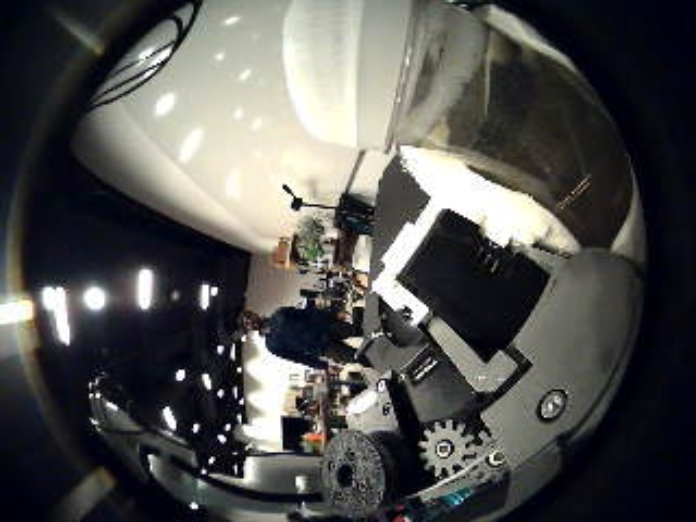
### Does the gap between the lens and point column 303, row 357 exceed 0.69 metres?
Yes.

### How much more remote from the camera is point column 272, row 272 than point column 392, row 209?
5.28 metres.

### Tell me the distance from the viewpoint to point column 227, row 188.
1.18 metres.

